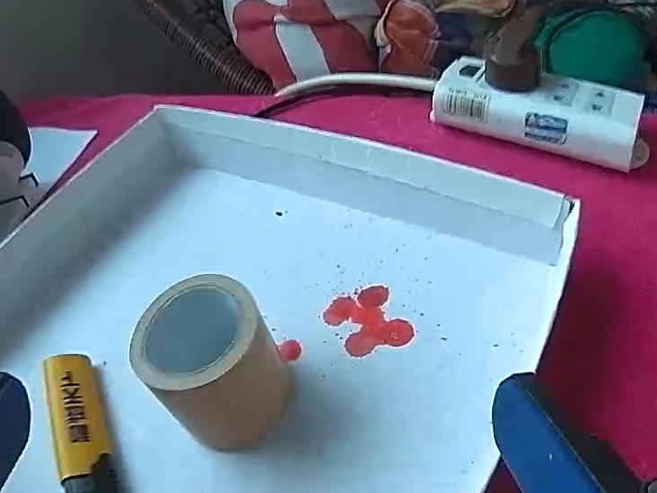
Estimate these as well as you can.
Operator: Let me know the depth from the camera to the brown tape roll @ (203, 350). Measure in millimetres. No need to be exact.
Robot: Around 202 mm.
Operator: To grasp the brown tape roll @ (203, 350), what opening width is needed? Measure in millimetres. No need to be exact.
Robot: Probably around 47 mm.
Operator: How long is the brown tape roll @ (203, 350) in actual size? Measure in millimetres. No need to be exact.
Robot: Estimated 68 mm.
